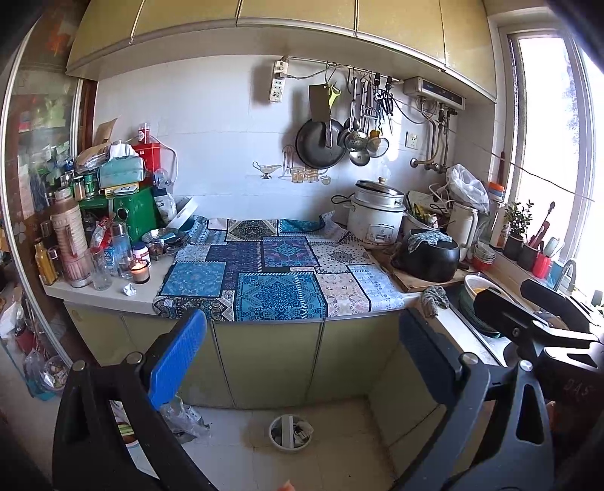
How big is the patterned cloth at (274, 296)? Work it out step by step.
True size ≈ 24.6 cm
Edge pixels: (236, 297), (321, 295)
Size in pixels = √((321 - 236)² + (297 - 295)²) = 85 px
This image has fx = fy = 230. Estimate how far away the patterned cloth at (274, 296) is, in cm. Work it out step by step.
Depth = focal length × true size / size in pixels = 230 × 24.6 / 85 = 66.6 cm
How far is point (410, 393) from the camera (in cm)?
66.6
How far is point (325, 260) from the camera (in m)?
0.878
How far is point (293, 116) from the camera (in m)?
0.915
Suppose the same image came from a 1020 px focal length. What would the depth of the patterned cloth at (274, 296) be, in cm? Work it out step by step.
Depth = focal length × true size / size in pixels = 1020 × 24.6 / 85 = 295.2 cm
